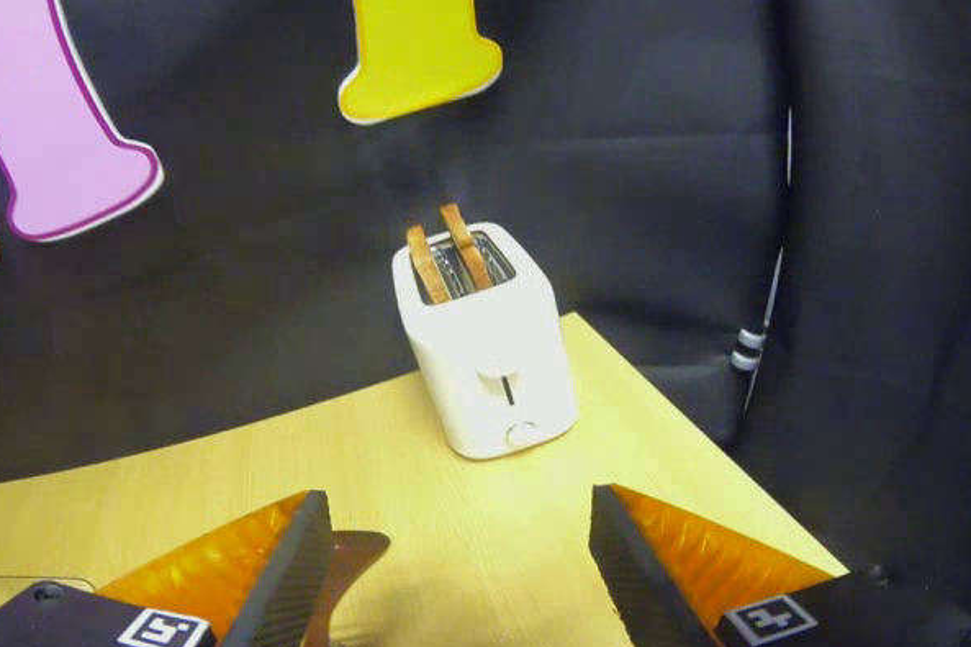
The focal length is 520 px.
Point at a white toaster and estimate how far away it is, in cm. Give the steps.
Pixel: (490, 349)
Edges: (418, 361), (555, 316)
Size in the image = √((555 − 418)² + (361 − 316)²) = 144 px
Actual size ≈ 11.3 cm
Depth = focal length × actual size / size in the image = 520 × 11.3 / 144 = 40.8 cm
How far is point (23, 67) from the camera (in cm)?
27.5
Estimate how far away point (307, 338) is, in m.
0.554
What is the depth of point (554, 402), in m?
0.421
